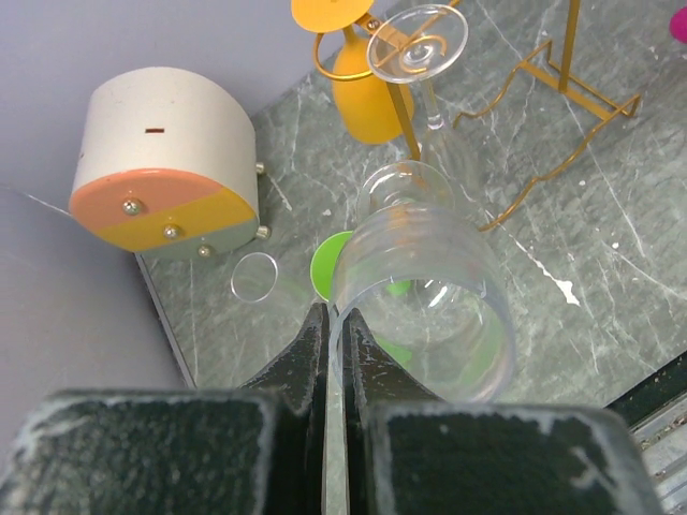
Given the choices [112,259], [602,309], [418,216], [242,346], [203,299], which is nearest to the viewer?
[418,216]

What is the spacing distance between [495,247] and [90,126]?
558 millimetres

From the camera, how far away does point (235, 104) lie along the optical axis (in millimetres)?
607

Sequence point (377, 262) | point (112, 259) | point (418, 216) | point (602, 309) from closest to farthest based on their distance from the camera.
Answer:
point (377, 262) → point (418, 216) → point (602, 309) → point (112, 259)

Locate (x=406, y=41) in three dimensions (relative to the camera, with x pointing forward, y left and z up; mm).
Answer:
(291, -44, 153)

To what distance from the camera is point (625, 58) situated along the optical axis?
0.593 metres

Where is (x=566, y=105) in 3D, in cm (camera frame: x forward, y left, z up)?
(59.8, -32.2, 22.3)

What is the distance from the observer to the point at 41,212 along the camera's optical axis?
0.664m

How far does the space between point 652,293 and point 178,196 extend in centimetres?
58.2

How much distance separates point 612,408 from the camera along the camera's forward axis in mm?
472

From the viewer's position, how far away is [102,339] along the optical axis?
1.949 feet

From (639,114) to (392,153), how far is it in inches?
13.36

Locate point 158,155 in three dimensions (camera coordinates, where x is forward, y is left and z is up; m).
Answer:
(0.488, 0.215, 0.123)

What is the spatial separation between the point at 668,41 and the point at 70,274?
3.031ft

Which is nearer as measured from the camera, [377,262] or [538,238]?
[377,262]

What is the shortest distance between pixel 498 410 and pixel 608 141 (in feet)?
2.142

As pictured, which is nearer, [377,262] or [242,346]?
[377,262]

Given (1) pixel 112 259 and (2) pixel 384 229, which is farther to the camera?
(1) pixel 112 259

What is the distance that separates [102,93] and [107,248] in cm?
30.9

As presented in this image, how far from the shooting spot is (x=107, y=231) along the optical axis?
0.580 metres

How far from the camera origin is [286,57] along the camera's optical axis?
736 mm

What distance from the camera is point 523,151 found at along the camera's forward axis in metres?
0.597

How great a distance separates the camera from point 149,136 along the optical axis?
499mm
